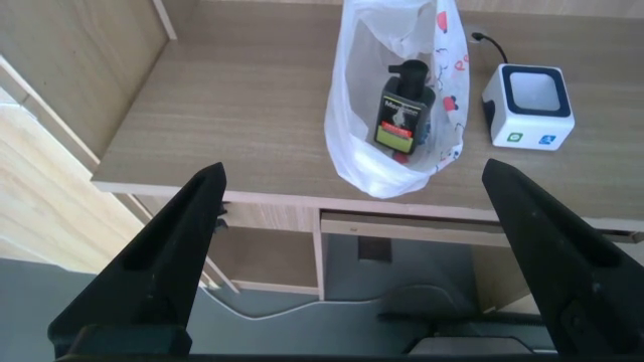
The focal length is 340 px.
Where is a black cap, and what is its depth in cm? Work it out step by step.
Pixel: (413, 70)
Opposite edges: (406, 62), (417, 98)
Size in the image = √((417 - 406)² + (98 - 62)²) = 38 px
True size ≈ 4.4 cm
Distance = focal length · true size / size in the image = 340 · 4.4 / 38 = 39.4 cm
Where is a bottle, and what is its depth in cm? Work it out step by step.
Pixel: (408, 97)
Opposite edges: (381, 99), (428, 111)
Size in the image = √((428 - 381)² + (111 - 99)²) = 49 px
True size ≈ 5.9 cm
Distance = focal length · true size / size in the image = 340 · 5.9 / 49 = 40.9 cm
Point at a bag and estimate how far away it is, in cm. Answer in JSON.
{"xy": [394, 31], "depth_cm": 56.4}
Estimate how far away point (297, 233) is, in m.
1.05
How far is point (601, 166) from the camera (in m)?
0.47
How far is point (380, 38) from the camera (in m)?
0.58
